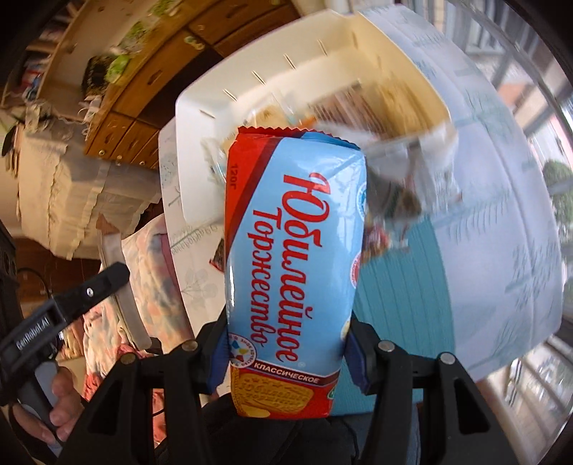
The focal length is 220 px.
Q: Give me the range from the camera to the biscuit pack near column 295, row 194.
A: Somewhere near 8 centimeters.
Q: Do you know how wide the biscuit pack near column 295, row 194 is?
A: Somewhere near 5 centimeters.
